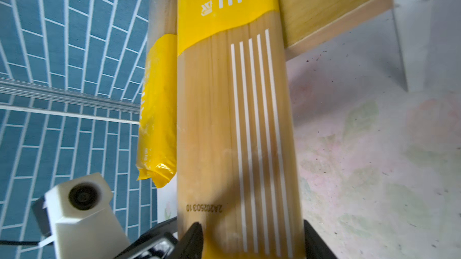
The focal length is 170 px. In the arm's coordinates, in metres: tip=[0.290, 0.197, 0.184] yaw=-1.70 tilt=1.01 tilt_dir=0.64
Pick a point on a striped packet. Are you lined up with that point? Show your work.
Striped packet: pixel (237, 130)
Spot straight below the gripper: (245, 230)
Offset right in the image ≈ 0.008 m (measured parallel to the ground, though from here the point appears left of the landing spot)
Offset up in the image ≈ 0.049 m
Image right, in the arm's axes = (cos(yaw), sin(yaw)) = (cos(-1.70), sin(-1.70)) = (-0.129, -0.992)
Image up, in the arm's axes = (-sin(yaw), cos(yaw)) = (0.992, -0.129)
Move = offset right * image right + offset up * image up = 0.008 * (-0.129, -0.992) + 0.049 * (0.992, -0.129) = (0.048, -0.014) m
Target = tip + move = (0.290, 0.197) + (0.048, -0.014) = (0.338, 0.183) m
Distance to move = sqrt(0.048^2 + (-0.014)^2) = 0.050 m
Lined up (within 0.02 m)? 0.050 >= 0.02, so no
